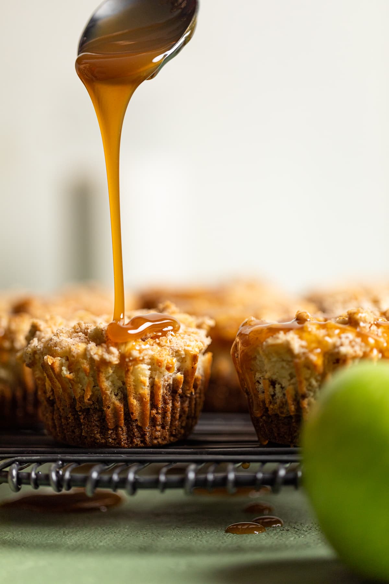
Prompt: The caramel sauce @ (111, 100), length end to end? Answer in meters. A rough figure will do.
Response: 0.13 m.

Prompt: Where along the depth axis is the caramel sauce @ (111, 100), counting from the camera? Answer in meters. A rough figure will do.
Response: Looks like 0.38 m.

